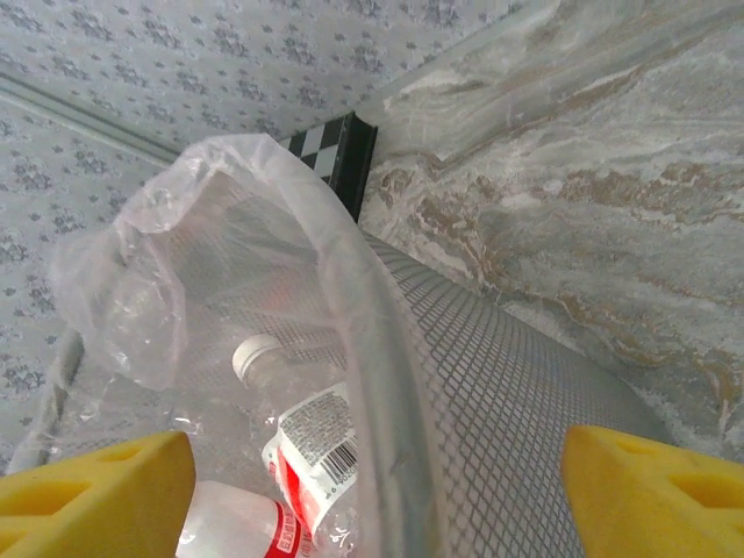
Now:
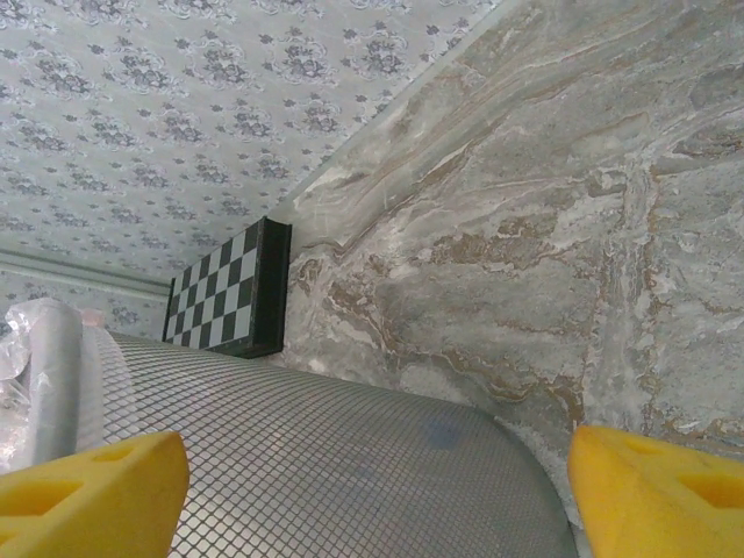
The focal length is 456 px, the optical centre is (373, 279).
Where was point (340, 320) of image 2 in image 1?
[427, 240]
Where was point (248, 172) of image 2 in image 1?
[339, 58]
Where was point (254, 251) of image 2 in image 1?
[333, 148]
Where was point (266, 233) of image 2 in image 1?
[352, 131]
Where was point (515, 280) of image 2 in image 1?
[674, 235]
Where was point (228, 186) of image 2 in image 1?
[312, 70]
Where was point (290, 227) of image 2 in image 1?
[375, 129]
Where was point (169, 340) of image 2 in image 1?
hidden
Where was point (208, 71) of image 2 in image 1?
out of view
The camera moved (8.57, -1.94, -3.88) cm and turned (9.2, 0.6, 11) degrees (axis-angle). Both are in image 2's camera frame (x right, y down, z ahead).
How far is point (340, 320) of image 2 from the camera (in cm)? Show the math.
Same point in image 1: (427, 240)
Lens distortion: small
Corrected for the turn = (427, 240) rotated by (-9.2, -0.6, -11) degrees = (421, 304)
Disparity in x = 421 - 340 = 81 px
Pixels from centre = 421 - 373 = 48 px
Depth = (focal length * move right - pixels from centre * move ahead) / disparity = (456 * 8.57 - 48 * (-3.88)) / 81 = (3907.92 - (-186.24)) / 81 = 4094.16 / 81 = 50.5 cm
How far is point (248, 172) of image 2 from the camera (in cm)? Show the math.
Same point in image 1: (339, 58)
Lens distortion: small
Corrected for the turn = (339, 58) rotated by (-9.2, -0.6, -11) degrees = (304, 152)
Disparity in x = 304 - 248 = 56 px
Pixels from centre = 304 - 373 = -69 px
Depth = (focal length * move right - pixels from centre * move ahead) / disparity = (456 * 8.57 - (-69) * (-3.88)) / 56 = (3907.92 - 267.72) / 56 = 3640.2 / 56 = 65.0 cm
